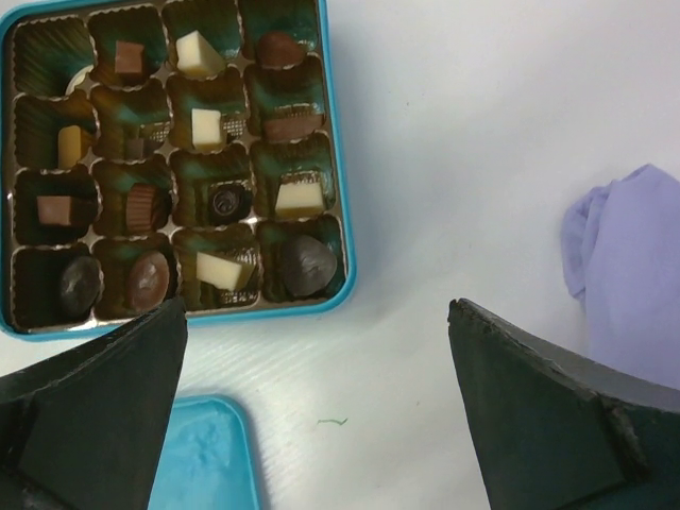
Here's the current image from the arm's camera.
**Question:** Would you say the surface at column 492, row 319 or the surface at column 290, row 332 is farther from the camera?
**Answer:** the surface at column 290, row 332

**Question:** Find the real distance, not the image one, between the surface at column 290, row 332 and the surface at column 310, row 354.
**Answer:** ~1.7 cm

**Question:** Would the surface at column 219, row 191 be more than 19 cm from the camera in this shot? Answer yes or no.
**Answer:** yes

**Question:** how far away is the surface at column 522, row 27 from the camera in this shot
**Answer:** ~29.0 cm

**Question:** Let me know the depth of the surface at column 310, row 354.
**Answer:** ~26.6 cm

